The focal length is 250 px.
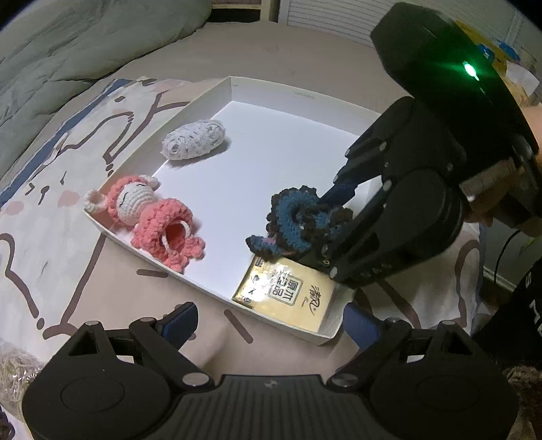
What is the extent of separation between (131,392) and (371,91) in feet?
2.188

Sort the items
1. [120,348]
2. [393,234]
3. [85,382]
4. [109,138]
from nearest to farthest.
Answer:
[85,382] → [120,348] → [393,234] → [109,138]

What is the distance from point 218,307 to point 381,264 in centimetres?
15.1

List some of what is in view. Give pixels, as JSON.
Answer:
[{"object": "green light", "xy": [469, 69]}, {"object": "grey duvet", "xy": [68, 51]}]

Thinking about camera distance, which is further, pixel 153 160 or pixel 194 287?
pixel 153 160

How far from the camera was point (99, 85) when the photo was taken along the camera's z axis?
46.3 centimetres

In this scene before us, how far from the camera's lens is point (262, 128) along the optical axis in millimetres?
348

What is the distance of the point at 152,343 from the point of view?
77mm

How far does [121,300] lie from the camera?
0.215 metres

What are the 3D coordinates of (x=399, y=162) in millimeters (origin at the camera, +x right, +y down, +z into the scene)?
(74, -48, 126)

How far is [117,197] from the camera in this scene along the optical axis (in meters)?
0.219

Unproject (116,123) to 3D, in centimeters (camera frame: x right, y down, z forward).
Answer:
(-27.6, -22.0, 35.0)

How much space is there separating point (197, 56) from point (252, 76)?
0.778ft

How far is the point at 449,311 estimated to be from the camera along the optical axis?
0.696 feet

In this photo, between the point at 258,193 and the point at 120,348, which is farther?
the point at 258,193

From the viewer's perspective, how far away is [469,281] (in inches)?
8.91

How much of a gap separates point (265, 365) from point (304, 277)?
8.1cm

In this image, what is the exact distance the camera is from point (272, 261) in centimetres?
21.3
